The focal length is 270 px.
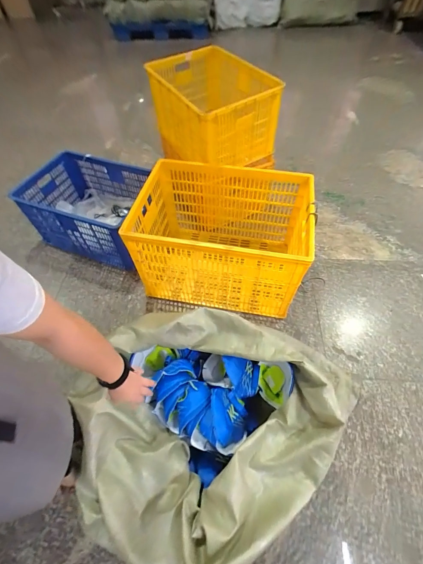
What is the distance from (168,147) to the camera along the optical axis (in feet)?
5.267

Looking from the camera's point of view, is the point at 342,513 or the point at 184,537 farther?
the point at 342,513

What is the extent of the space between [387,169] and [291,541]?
82.55 inches

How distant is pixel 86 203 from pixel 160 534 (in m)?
1.572

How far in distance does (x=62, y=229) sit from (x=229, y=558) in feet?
4.484

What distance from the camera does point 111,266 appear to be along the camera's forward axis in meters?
1.421

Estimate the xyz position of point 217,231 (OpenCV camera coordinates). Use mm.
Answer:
(35, -277, 1513)

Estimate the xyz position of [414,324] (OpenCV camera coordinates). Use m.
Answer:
(0.888, 0.186, 1.181)

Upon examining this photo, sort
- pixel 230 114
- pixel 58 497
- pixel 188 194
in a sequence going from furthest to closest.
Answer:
pixel 188 194
pixel 230 114
pixel 58 497

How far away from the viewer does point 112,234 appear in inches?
46.68

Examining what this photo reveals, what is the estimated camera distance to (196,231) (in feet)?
5.057

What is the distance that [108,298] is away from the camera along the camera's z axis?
129.5 centimetres

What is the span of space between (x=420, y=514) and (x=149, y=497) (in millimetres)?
828

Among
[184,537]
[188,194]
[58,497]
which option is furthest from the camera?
[188,194]

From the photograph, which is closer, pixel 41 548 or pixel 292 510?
pixel 292 510

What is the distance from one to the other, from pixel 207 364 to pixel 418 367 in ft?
2.782

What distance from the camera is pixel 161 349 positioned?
3.216ft

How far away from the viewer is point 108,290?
1331 millimetres

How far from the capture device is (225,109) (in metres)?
1.084

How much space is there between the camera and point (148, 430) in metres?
0.856

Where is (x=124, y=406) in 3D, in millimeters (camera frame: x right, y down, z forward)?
(-278, 396, 868)

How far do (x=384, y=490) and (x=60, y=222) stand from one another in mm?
1623

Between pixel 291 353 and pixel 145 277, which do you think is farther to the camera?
pixel 145 277
